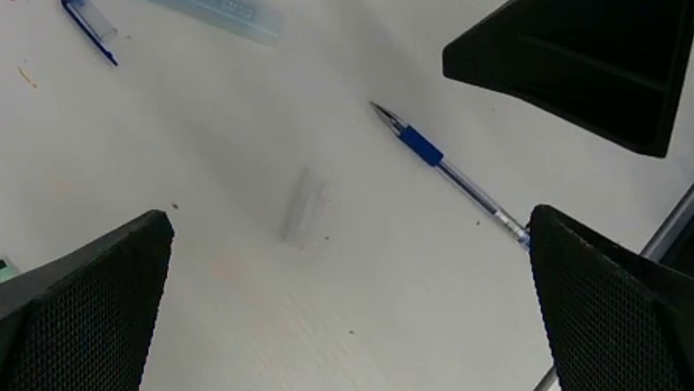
To put the small blue clip cap at pixel <89, 22> dead centre, is aiming the camera a bit more to the left the correct fix?

yes

Suppose a robot must pull the small blue clip cap at pixel <89, 22>, not push it, so it lines up with the image centre. Which side of the small blue clip cap at pixel <89, 22> should the gripper hold, right or left?

right

